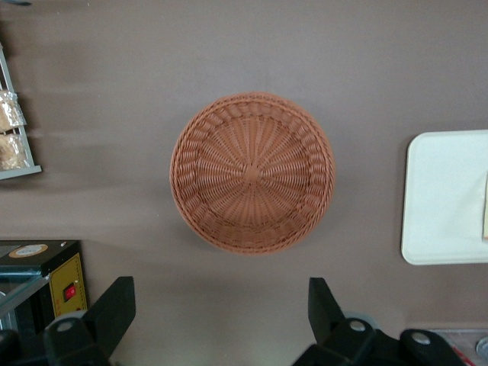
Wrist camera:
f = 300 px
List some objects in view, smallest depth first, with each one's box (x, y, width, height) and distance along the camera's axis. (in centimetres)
1. black and yellow machine: [0, 240, 88, 99]; 49.8 cm
2. clear plastic food package: [0, 134, 29, 37]; 53.7 cm
3. gray rack: [0, 43, 42, 137]; 55.4 cm
4. round wicker basket: [170, 92, 165, 163]; 57.0 cm
5. white plastic tray: [402, 130, 86, 135]; 57.0 cm

